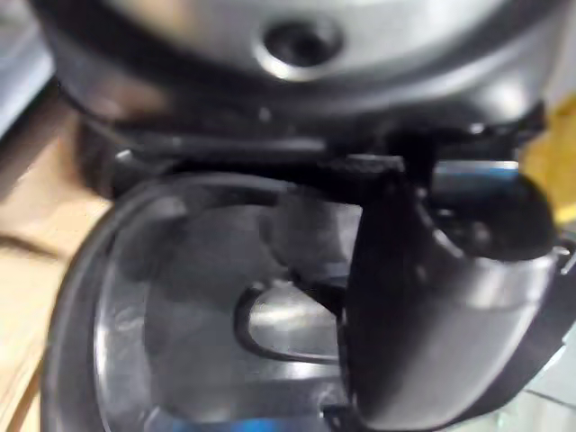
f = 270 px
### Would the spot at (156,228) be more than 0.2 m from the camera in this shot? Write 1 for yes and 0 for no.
0

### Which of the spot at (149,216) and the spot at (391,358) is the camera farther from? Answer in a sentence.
Of the two, the spot at (149,216) and the spot at (391,358), the farther is the spot at (149,216).

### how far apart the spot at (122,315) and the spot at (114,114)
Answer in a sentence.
The real-world distance between the spot at (122,315) and the spot at (114,114) is approximately 0.136 m.

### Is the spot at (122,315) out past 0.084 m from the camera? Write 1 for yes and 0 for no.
1

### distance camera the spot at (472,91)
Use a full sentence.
The distance between the camera and the spot at (472,91) comes out to 0.042 m.

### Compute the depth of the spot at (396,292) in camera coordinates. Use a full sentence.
The distance between the camera and the spot at (396,292) comes out to 0.064 m.

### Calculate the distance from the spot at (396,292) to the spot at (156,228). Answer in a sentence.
The Euclidean distance from the spot at (396,292) to the spot at (156,228) measures 0.118 m.

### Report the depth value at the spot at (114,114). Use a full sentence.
The distance between the camera and the spot at (114,114) comes out to 0.050 m.

